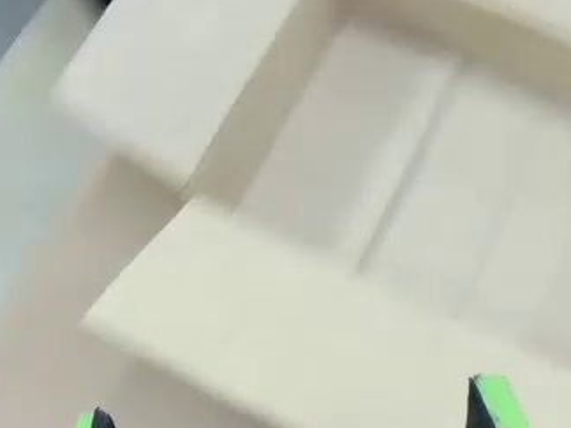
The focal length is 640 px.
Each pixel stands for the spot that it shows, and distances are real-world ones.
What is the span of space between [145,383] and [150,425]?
36 mm

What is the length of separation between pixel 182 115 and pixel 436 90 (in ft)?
0.88

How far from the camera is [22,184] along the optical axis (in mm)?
1507

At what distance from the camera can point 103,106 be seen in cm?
45.3

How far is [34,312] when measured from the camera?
534 millimetres

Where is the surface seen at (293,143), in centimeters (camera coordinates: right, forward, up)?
(0.8, 59.2, 6.6)

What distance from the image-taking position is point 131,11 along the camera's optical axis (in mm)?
471

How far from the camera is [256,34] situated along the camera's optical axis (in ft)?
1.60

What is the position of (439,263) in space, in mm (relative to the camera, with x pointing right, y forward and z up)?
(136, 551, -43)

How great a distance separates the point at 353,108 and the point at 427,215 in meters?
0.13

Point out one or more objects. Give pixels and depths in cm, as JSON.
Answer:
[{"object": "box", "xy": [459, 173], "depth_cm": 57.7}]

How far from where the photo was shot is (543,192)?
564 mm

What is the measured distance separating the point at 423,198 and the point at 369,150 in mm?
68

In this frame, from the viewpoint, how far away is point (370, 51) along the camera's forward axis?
0.62 metres

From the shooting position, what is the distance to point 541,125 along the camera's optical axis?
0.58 meters
